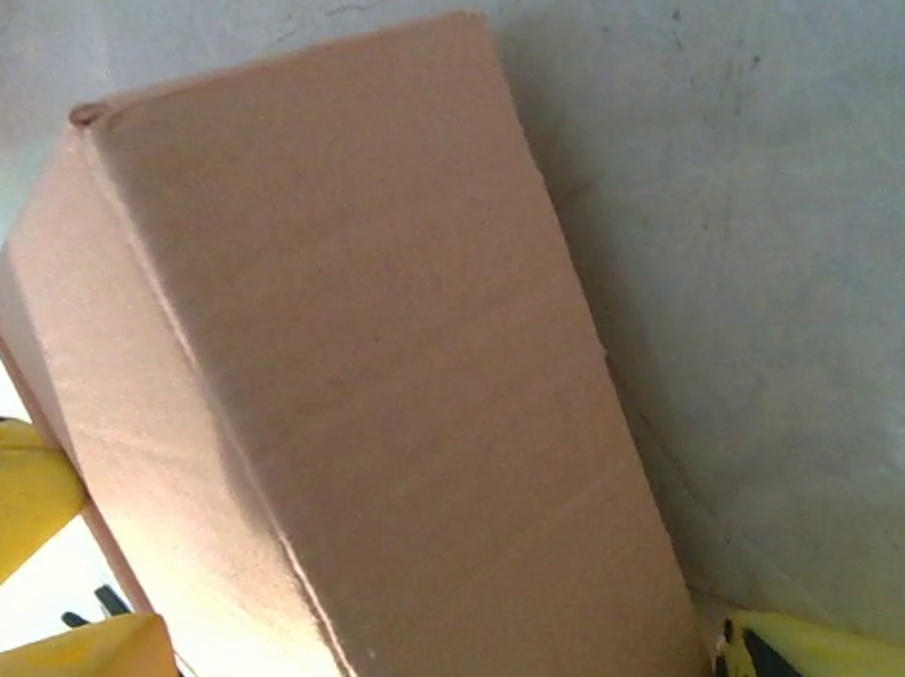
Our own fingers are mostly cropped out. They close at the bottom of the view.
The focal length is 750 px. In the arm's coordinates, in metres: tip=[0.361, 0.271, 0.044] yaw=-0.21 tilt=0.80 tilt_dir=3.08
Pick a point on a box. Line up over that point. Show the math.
Box: pixel (283, 300)
Where the gripper would land: (442, 653)
Gap right in the image ≈ -0.008 m
Gap up in the image ≈ 0.051 m
Image right, in the arm's axes = (cos(yaw), sin(yaw)) = (cos(-0.21), sin(-0.21)) = (0.978, -0.208)
Image up, in the arm's axes = (-sin(yaw), cos(yaw)) = (0.208, 0.978)
Move = gap right * image right + gap up * image up = -0.008 * (0.978, -0.208) + 0.051 * (0.208, 0.978) = (0.003, 0.052) m
Goal = tip + move = (0.361, 0.271) + (0.003, 0.052) = (0.364, 0.323) m
Distance to move = sqrt(0.003^2 + 0.052^2) = 0.052 m
Lined up already (within 0.02 m)? 0.052 >= 0.02, so no
